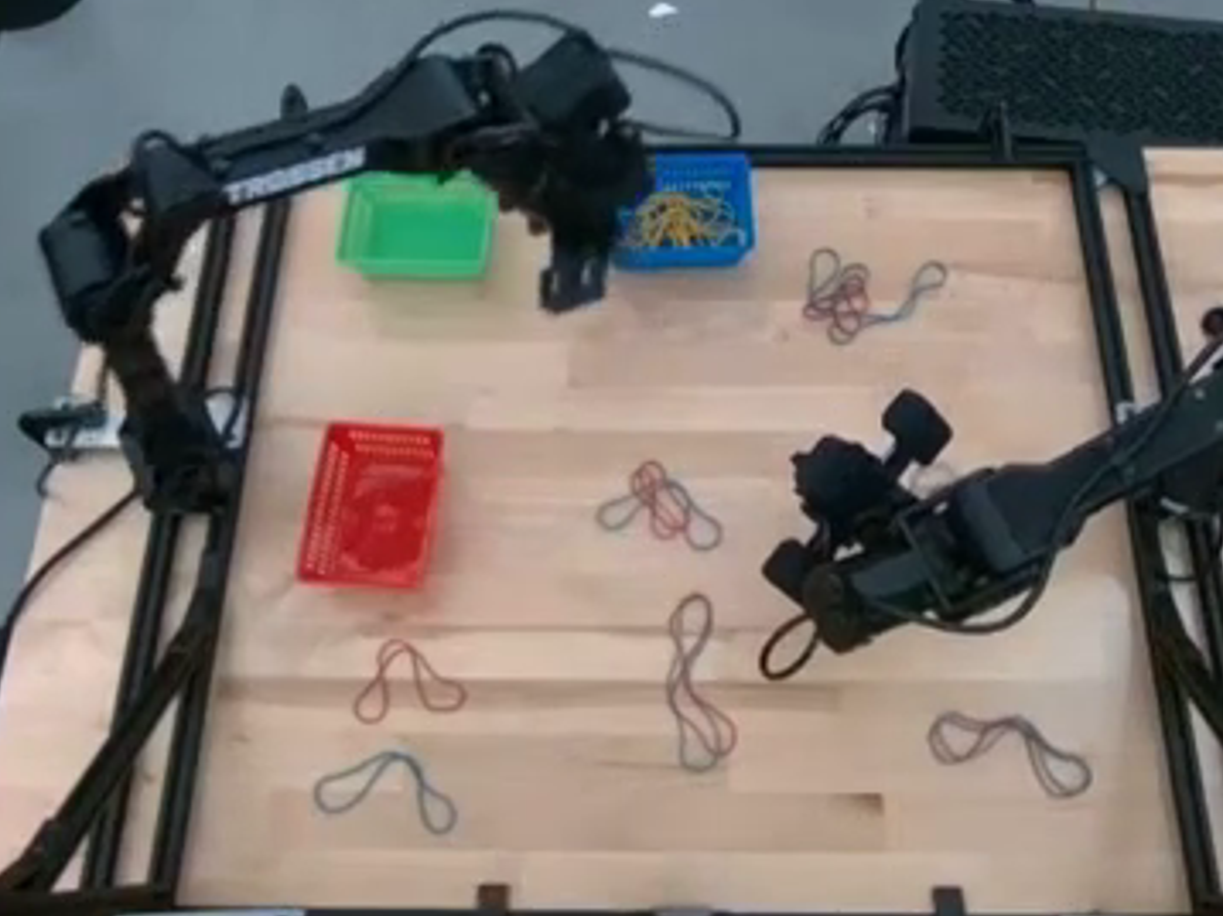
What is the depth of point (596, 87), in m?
0.776
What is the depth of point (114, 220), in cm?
72.2
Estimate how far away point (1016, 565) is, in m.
0.694
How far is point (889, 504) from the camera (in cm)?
81.1
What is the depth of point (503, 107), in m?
0.768
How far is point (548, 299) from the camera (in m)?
0.851
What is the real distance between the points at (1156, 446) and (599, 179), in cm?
43.2
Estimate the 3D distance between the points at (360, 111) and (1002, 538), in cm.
50.5
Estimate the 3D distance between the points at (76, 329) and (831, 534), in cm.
55.9
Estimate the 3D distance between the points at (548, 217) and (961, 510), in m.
0.381
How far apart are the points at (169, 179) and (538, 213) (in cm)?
27.6
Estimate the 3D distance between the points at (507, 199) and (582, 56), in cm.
13.9
